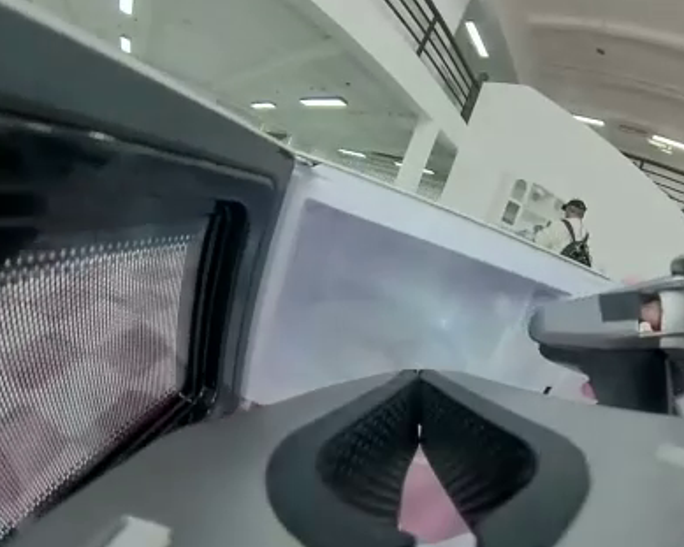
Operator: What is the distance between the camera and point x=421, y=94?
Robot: 233 cm
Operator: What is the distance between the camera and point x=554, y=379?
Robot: 22 cm
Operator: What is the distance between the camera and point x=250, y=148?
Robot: 13 cm
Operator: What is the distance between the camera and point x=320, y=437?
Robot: 7 cm
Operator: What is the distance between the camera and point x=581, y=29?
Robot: 178 cm
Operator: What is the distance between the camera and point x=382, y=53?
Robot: 193 cm
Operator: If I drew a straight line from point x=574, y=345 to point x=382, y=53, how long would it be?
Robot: 272 cm
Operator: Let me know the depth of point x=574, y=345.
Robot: 12 cm
